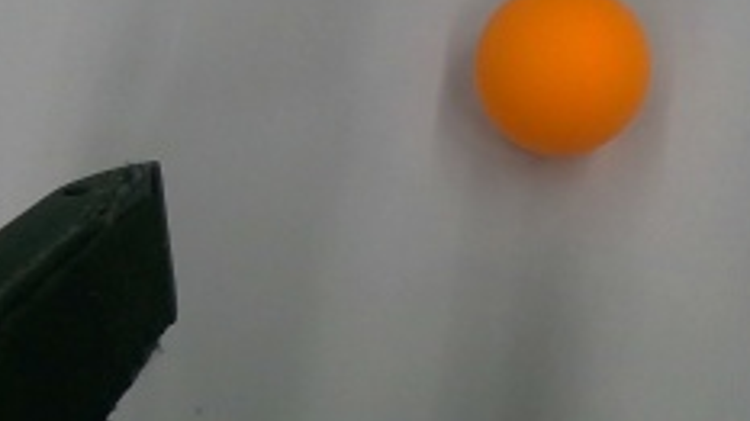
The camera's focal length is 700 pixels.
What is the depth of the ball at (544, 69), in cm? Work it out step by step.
Physical size ~ 3.9 cm
Opposite edges: (474, 69), (648, 69)
Apparent size = 648 - 474 = 174 px
Depth = focal length * physical size / apparent size = 700 * 3.9 / 174 = 15.7 cm
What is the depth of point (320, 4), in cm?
19.6
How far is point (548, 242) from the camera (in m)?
0.18
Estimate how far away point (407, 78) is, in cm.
19.0
